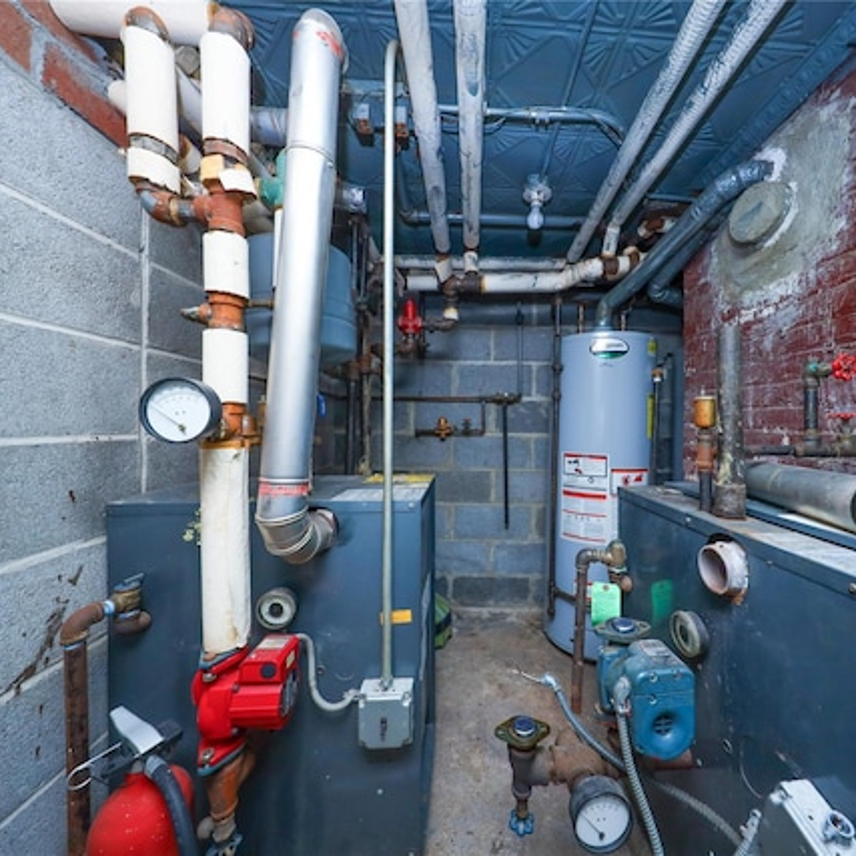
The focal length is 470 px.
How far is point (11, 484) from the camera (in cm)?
99.4
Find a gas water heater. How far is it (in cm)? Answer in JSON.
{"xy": [598, 458], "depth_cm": 219.3}
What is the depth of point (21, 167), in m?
1.01
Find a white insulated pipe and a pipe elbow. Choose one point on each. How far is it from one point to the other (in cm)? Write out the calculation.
White insulated pipe: pixel (223, 363), depth ≈ 103.6 cm
Pipe elbow: pixel (297, 534), depth ≈ 104.7 cm
Difference in the image plane ≈ 41.1 cm
Depth difference = 104.7 - 103.6 = 1.1 cm
Distance = √(difference in the image plane² + depth difference²) = √(41.1² + 1.1²) = 41.1 cm
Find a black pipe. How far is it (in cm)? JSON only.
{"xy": [682, 233], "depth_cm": 196.7}
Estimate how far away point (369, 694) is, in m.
1.18
